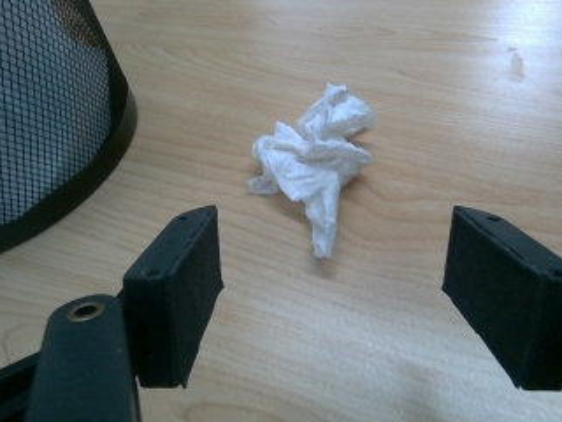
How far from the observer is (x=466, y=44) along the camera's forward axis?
25.7cm

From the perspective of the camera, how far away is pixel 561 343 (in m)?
0.067

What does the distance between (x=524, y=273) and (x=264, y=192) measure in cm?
14.7

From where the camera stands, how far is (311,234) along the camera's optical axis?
0.597ft

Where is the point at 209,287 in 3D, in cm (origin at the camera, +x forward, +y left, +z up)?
(9.3, 1.7, -1.8)

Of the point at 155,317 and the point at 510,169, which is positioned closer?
the point at 155,317

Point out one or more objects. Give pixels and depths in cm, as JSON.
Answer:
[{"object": "tissue", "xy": [315, 162], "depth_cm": 19.0}, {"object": "bin", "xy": [16, 132], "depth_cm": 20.1}]

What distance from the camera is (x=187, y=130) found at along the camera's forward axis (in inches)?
9.92

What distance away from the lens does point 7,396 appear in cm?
6.2

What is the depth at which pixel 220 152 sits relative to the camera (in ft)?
0.764

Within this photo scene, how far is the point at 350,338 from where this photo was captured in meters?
0.150

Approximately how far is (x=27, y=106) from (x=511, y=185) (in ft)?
0.809

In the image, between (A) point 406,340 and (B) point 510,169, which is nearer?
(A) point 406,340

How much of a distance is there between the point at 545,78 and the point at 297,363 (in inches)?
8.68

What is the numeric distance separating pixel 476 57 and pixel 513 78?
31 mm

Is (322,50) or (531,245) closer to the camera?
(531,245)

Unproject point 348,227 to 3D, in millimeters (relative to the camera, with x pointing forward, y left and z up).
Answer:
(182, -33, -8)

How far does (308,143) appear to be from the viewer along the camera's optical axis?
0.213 metres
